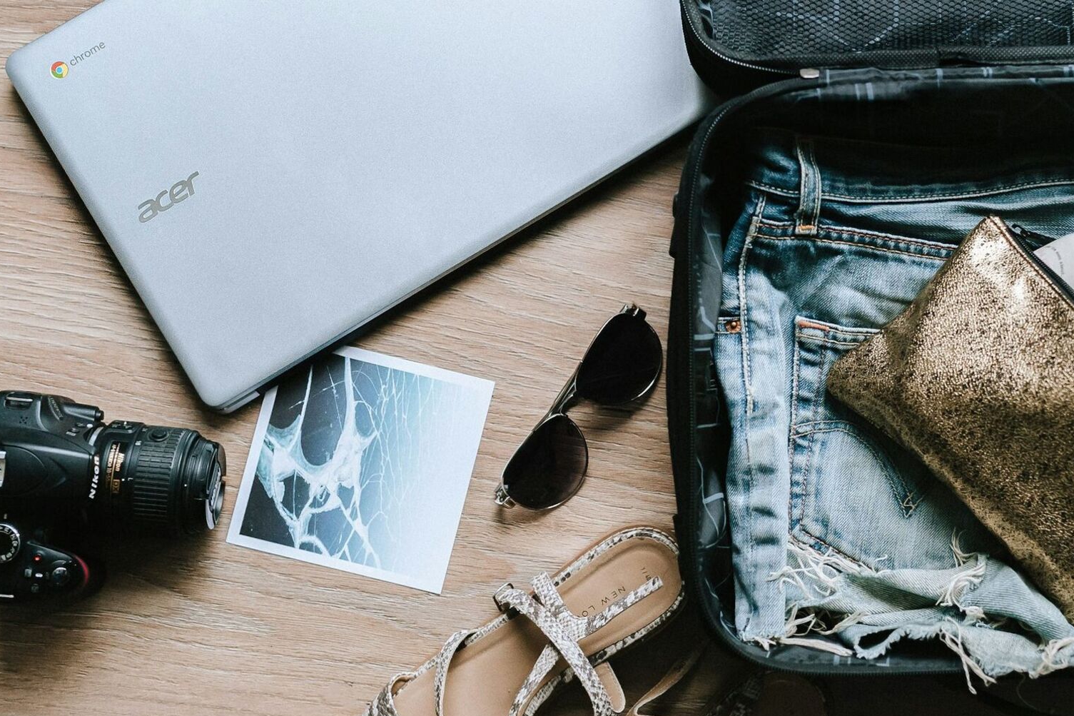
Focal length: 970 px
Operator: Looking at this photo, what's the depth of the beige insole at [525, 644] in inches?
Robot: 23.8
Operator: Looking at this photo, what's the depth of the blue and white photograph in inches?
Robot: 23.3
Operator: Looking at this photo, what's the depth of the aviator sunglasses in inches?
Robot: 23.1
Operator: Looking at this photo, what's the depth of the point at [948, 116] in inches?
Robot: 21.1
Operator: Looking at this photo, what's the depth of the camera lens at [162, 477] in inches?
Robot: 20.8
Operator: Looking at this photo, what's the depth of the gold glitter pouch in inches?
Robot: 19.8
